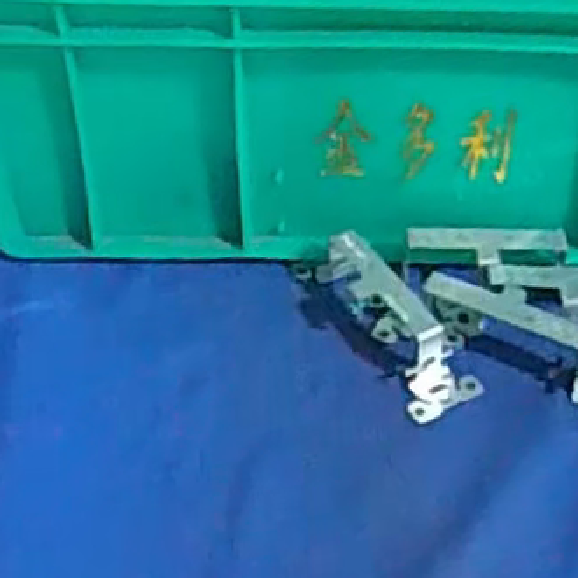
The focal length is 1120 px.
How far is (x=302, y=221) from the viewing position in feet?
1.68

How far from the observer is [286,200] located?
1.651ft

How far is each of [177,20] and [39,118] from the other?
81mm

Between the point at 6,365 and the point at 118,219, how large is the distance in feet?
0.26

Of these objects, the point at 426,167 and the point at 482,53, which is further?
the point at 426,167

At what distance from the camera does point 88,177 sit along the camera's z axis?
1.635 feet

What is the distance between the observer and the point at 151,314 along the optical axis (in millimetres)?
499

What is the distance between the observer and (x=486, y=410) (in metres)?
0.46

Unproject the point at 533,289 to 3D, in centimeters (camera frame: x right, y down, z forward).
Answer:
(10.3, 0.0, 47.4)

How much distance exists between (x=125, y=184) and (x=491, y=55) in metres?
0.17

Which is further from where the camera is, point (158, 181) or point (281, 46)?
point (158, 181)

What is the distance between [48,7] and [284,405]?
182mm

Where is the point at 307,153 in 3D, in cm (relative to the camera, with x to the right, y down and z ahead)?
(0.8, -5.9, 48.4)

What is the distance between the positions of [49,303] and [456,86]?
20.1 centimetres

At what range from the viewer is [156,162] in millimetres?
494

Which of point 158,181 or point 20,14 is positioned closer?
point 20,14

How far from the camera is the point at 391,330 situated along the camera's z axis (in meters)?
0.49

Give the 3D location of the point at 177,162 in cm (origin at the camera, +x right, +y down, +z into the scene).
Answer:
(-4.9, -5.6, 49.5)

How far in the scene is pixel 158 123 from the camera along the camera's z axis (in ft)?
1.57

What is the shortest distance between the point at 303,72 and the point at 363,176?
0.06 metres

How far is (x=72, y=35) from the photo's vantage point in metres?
0.43
